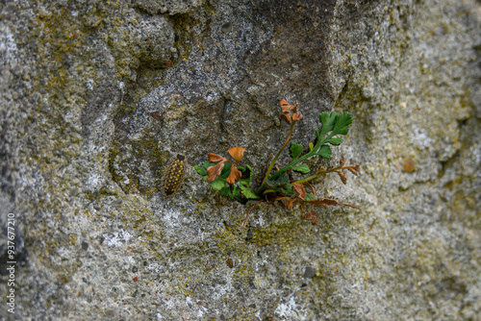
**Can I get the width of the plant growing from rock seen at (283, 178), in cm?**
5.0 cm

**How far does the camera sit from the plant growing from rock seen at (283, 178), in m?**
0.159 m

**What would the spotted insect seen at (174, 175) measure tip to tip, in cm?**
1.6 cm

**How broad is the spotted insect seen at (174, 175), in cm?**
0.7 cm

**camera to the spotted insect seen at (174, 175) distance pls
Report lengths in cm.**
16.3 cm

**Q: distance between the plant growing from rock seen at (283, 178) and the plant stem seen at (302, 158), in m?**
0.010 m

